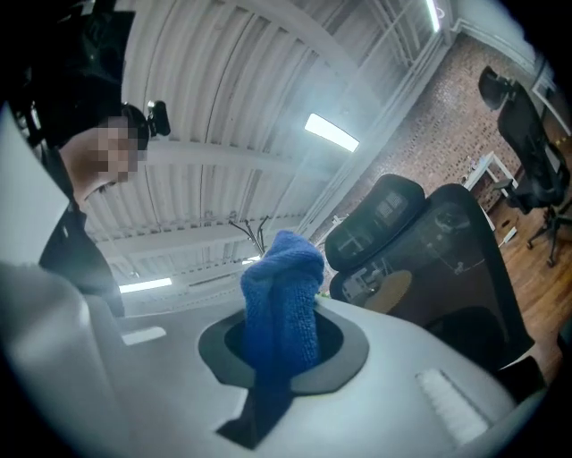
Prompt: Point <318, 165> or point <258, 174>, farther from camera?
Options: point <258, 174> | point <318, 165>
Response: point <318, 165>

Prompt: What's the depth to point <242, 170>?
Options: 1.5 ft | 3.1 ft | 6.4 ft | 13.0 ft
Response: 6.4 ft

Prompt: Please compare point <408, 209> and point <228, 145> and say which is nearer to the camera.
Options: point <228, 145> | point <408, 209>
Response: point <408, 209>

Prompt: Point <329, 192> is how far from the camera?
Options: 9.8 ft | 5.2 ft | 18.5 ft | 35.0 ft
Response: 9.8 ft

Prompt: Distance from point <242, 170> to point <228, 145>?
Options: 0.6 ft | 0.4 ft | 1.6 ft | 1.0 ft
Response: 1.6 ft

Prompt: Quick one: depth of point <330, 157>?
Options: 8.2 ft | 15.4 ft | 54.1 ft | 28.9 ft
Response: 8.2 ft

